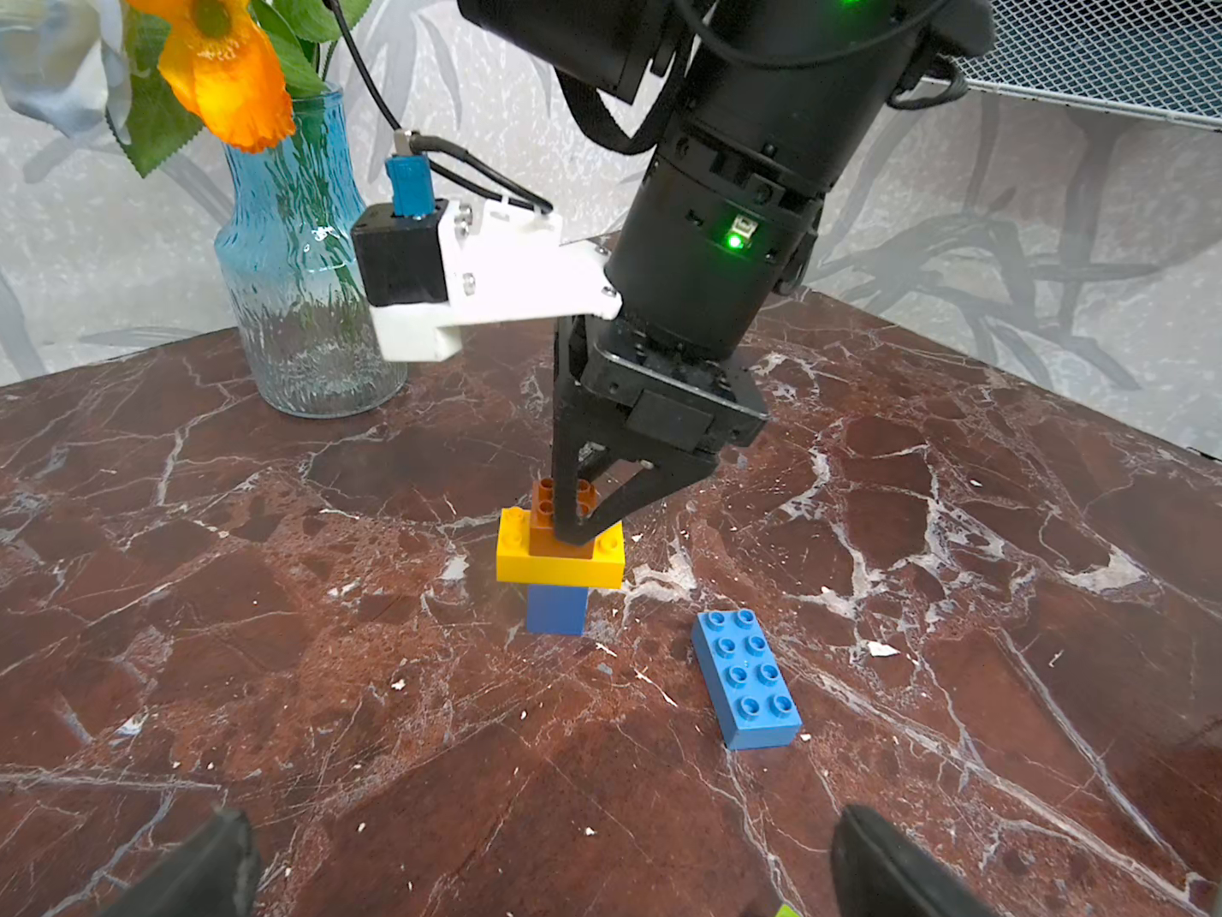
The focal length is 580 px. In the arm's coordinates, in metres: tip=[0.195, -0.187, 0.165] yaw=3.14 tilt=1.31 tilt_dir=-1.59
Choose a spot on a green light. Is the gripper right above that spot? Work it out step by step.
Green light: at (735, 239)
Where the gripper would land: below the picture
Error right in the picture ≈ 0.060 m
Error up in the picture ≈ 0.151 m
Picture right, in the arm's axes = (cos(yaw), sin(yaw)) = (cos(3.14), sin(3.14)) = (-1.000, 0.002)
Picture up, in the arm's axes = (-sin(yaw), cos(yaw)) = (-0.002, -1.000)
Move = error right * picture right + error up * picture up = 0.060 * (-1.000, 0.002) + 0.151 * (-0.002, -1.000) = (-0.060, -0.151) m
Target = tip + move = (0.195, -0.187) + (-0.060, -0.151) = (0.135, -0.338) m
Length of the move = sqrt((-0.060)^2 + (-0.151)^2) = 0.162 m
Lined up (within 0.02 m)? 0.162 >= 0.02, so no
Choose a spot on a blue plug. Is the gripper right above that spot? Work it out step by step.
Blue plug: at (406, 183)
Where the gripper would land: below the picture
Error right in the picture ≈ -0.048 m
Error up in the picture ≈ 0.179 m
Picture right, in the arm's axes = (cos(yaw), sin(yaw)) = (cos(3.14), sin(3.14)) = (-1.000, 0.002)
Picture up, in the arm's axes = (-sin(yaw), cos(yaw)) = (-0.002, -1.000)
Move = error right * picture right + error up * picture up = -0.048 * (-1.000, 0.002) + 0.179 * (-0.002, -1.000) = (0.048, -0.179) m
Target = tip + move = (0.195, -0.187) + (0.048, -0.179) = (0.243, -0.366) m
Length of the move = sqrt(0.048^2 + (-0.179)^2) = 0.185 m
Lined up (within 0.02 m)? 0.185 >= 0.02, so no
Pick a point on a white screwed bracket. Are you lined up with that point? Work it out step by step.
White screwed bracket: at (506, 276)
Where the gripper would land: below the picture
Error right in the picture ≈ -0.013 m
Error up in the picture ≈ 0.163 m
Picture right, in the arm's axes = (cos(yaw), sin(yaw)) = (cos(3.14), sin(3.14)) = (-1.000, 0.002)
Picture up, in the arm's axes = (-sin(yaw), cos(yaw)) = (-0.002, -1.000)
Move = error right * picture right + error up * picture up = -0.013 * (-1.000, 0.002) + 0.163 * (-0.002, -1.000) = (0.013, -0.163) m
Target = tip + move = (0.195, -0.187) + (0.013, -0.163) = (0.208, -0.350) m
Length of the move = sqrt(0.013^2 + (-0.163)^2) = 0.164 m
Lined up (within 0.02 m)? 0.164 >= 0.02, so no
